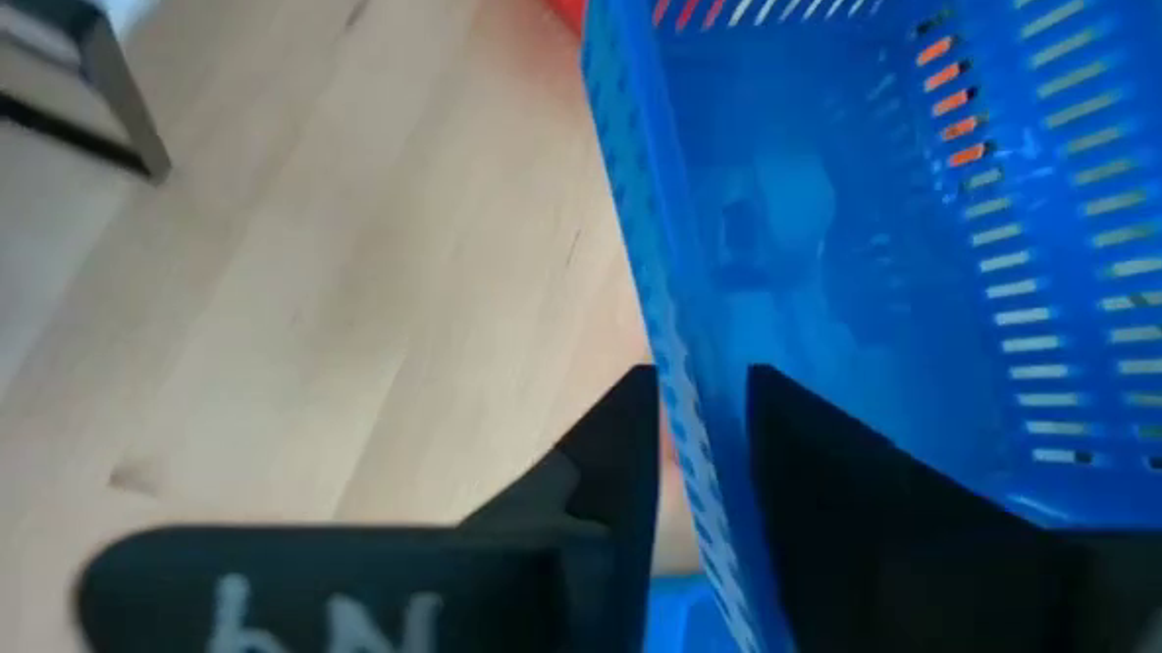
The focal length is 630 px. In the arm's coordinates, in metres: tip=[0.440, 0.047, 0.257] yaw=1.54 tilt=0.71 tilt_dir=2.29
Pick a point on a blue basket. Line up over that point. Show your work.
Blue basket: at (923, 179)
Going straight down, the gripper lands at: (377, 374)
Error right in the picture ≈ 0.115 m
Error up in the picture ≈ 0.066 m
Picture right, in the arm's axes = (cos(yaw), sin(yaw)) = (cos(1.54), sin(1.54)) = (0.031, 1.000)
Picture up, in the arm's axes = (-sin(yaw), cos(yaw)) = (-1.000, 0.031)
Move = error right × picture right + error up × picture up = 0.115 × (0.031, 1.000) + 0.066 × (-1.000, 0.031) = (-0.062, 0.117) m
Target = tip + move = (0.440, 0.047) + (-0.062, 0.117) = (0.378, 0.164) m
Length of the move = √((-0.062)² + 0.117²) = 0.132 m
Lined up before moving (within 0.02 m)? 0.132 ≥ 0.02, so no
